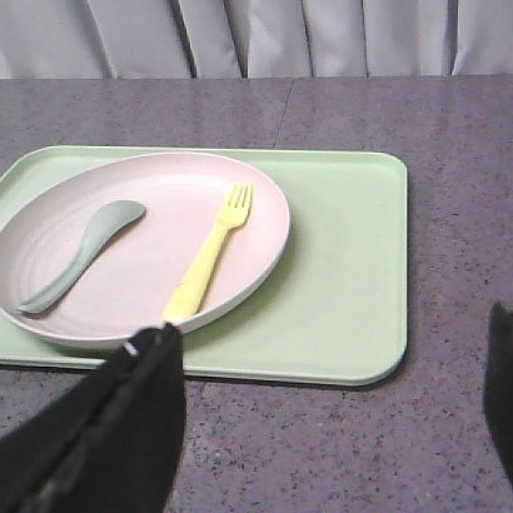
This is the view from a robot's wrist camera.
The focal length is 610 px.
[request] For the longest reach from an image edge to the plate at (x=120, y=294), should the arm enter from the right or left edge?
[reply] right
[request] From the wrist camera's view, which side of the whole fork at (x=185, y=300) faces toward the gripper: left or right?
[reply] right
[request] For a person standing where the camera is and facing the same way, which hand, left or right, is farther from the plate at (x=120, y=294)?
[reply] right
